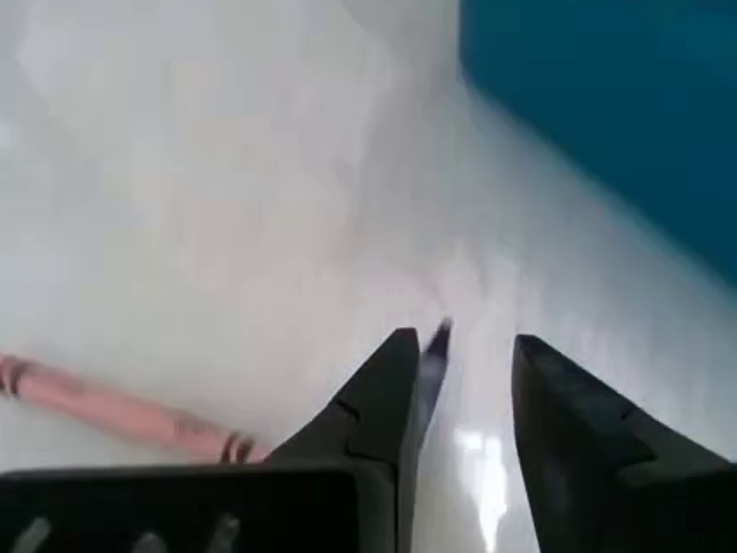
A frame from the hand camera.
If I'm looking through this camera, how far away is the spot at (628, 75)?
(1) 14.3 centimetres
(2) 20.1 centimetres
1

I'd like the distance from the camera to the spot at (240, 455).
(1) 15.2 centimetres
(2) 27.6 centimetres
1

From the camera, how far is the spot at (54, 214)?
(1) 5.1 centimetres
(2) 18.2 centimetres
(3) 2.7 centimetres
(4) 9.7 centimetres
2

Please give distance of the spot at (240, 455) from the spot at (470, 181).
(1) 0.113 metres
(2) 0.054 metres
1

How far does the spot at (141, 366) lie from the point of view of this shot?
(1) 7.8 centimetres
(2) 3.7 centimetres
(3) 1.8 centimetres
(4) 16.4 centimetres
4

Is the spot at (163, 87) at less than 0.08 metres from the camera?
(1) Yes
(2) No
2

